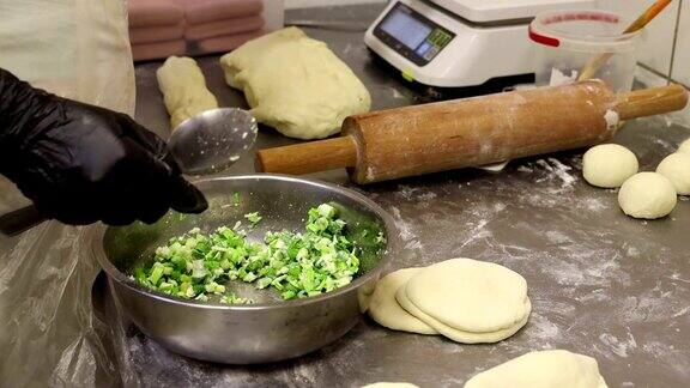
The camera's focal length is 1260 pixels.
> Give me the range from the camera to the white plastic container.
1.36 meters
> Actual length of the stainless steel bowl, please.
0.22 meters
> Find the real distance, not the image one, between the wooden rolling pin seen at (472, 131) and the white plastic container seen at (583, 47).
0.19 meters
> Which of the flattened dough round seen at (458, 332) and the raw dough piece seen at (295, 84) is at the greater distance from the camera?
The raw dough piece
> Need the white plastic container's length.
0.12 meters
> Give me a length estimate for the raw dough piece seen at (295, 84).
0.17 meters
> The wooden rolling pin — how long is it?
0.44 meters
